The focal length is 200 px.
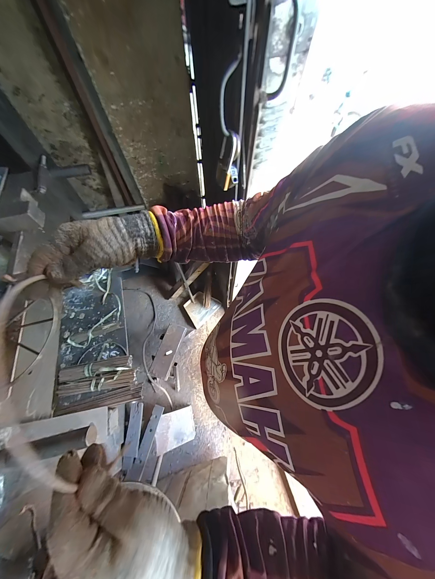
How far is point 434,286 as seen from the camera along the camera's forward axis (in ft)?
0.359

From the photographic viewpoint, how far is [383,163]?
6.09 inches

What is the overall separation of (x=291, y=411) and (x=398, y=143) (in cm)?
24.4

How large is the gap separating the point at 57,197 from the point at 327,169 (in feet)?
2.955

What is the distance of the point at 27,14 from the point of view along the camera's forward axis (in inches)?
22.45

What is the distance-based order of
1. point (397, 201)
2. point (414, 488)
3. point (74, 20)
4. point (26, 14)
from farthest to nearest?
point (26, 14) > point (74, 20) > point (397, 201) > point (414, 488)

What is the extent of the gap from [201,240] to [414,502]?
331 millimetres

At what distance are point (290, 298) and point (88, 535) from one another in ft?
0.907

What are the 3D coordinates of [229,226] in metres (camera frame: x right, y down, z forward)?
(0.020, -0.106, 0.333)

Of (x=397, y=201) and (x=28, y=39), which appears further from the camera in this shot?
(x=28, y=39)

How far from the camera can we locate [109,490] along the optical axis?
0.193m

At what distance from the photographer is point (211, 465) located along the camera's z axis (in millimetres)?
980

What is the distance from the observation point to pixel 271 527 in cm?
23.8

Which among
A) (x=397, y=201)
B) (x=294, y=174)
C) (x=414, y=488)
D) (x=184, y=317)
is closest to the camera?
(x=414, y=488)

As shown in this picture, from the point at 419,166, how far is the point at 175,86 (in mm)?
843

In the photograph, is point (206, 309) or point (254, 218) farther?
point (206, 309)

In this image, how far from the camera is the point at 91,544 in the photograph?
16.7 cm

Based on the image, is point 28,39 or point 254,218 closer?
point 254,218

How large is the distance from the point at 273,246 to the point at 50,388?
648mm

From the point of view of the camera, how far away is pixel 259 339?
0.240m

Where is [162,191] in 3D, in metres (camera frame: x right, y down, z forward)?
(-0.283, -0.503, 1.016)

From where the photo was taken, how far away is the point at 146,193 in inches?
39.50

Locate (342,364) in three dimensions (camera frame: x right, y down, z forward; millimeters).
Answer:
(101, 61, 161)
